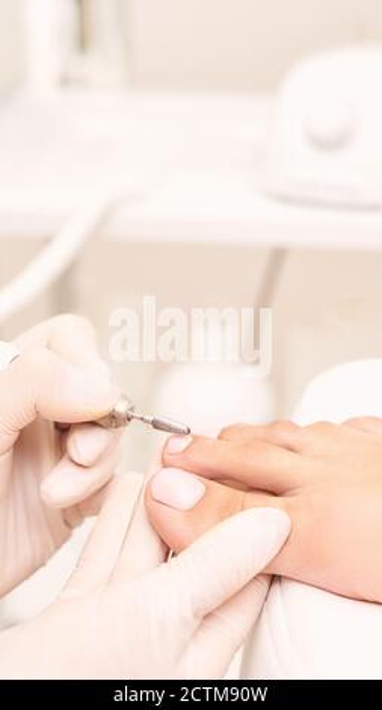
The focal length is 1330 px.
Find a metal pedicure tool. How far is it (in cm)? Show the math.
Pixel: (145, 419)
Opposite edges: (100, 419), (189, 428)
Size in the image = √((189 - 100)² + (428 - 419)²) = 89 px
True size ≈ 3.6 cm
Depth = focal length × true size / size in the image = 1330 × 3.6 / 89 = 53.8 cm
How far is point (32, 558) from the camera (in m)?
0.602
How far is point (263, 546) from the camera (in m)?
0.503
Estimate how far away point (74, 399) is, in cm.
52.7
